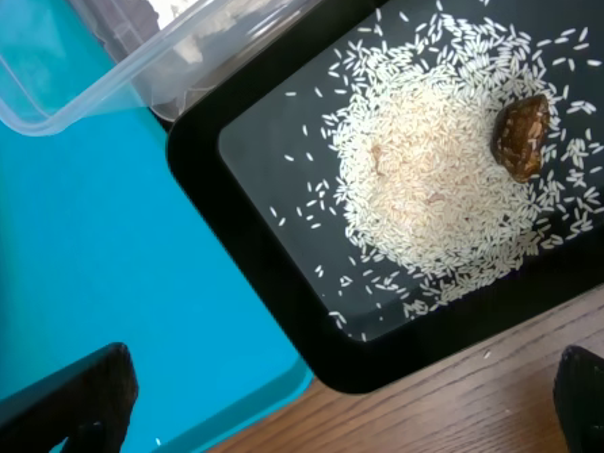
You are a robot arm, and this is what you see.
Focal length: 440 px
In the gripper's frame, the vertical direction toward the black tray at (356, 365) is down.
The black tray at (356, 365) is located 19.2 centimetres from the end effector's fingertips.
